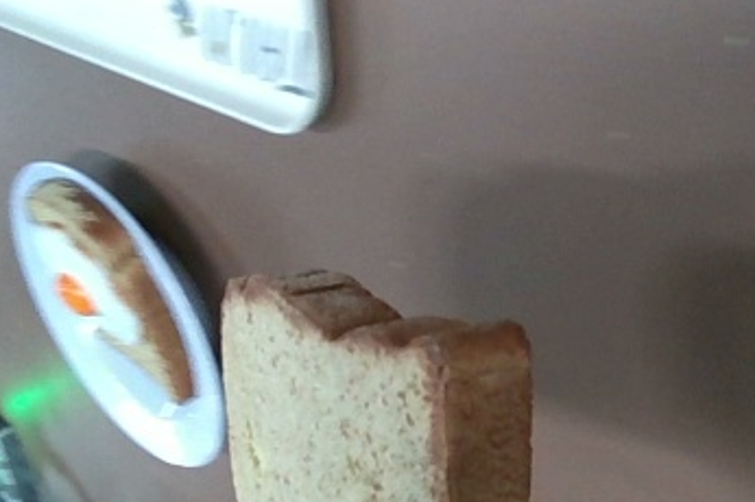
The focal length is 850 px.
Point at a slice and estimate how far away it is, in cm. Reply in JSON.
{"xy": [378, 422], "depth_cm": 15.9}
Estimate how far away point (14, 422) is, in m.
0.948
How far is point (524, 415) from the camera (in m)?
0.152
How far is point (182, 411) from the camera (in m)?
0.555
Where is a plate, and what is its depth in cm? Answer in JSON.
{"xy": [184, 433], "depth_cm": 56.1}
